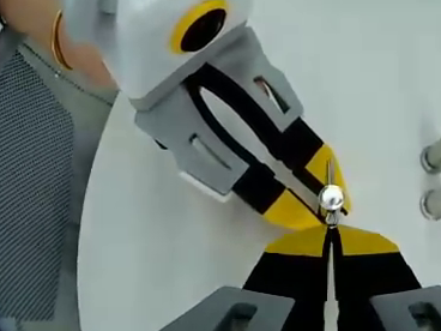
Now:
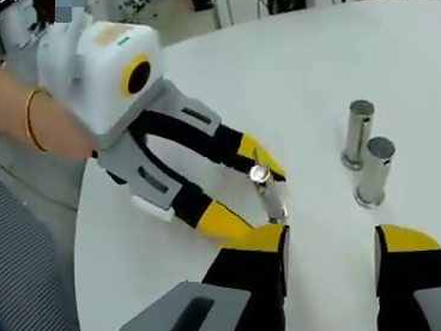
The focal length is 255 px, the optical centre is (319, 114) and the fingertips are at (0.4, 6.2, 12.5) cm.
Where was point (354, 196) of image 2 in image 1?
[420, 200]
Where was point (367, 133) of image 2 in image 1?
out of view
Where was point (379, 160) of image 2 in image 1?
out of view
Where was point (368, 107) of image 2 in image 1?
out of view
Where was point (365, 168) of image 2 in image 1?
out of view
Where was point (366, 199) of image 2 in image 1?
[429, 209]
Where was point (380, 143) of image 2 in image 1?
out of view
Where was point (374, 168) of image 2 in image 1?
out of view
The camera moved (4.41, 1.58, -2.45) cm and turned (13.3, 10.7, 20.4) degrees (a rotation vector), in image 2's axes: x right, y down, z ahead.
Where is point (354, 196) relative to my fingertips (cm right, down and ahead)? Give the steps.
Same point in image 1: (420, 200)
Lens distortion: too large to triangulate
Estimated depth: about 20.6 cm
Right of the camera: about 2.9 cm
Down from the camera: about 6.9 cm
From the fingertips = (right, down, depth) - fingertips = (2.9, 6.9, 20.6) - (0.4, 6.2, 12.5) = (2.5, 0.7, 8.1) cm
Would the fingertips close on that exact spot? no
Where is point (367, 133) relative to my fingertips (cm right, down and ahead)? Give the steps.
Same point in image 1: out of view, so can't triangulate
Estimated depth: about 20.1 cm
Right of the camera = (x - centre x) * depth / focal length = (367 - 319) * 20.1 / 255 = 3.8 cm
Down from the camera = (y - centre y) * depth / focal length = (133 - 114) * 20.1 / 255 = 1.5 cm
From the fingertips = (right, down, depth) - fingertips = (3.8, 1.5, 20.1) - (0.4, 6.2, 12.5) = (3.4, -4.7, 7.6) cm
Would the fingertips close on that exact spot? no
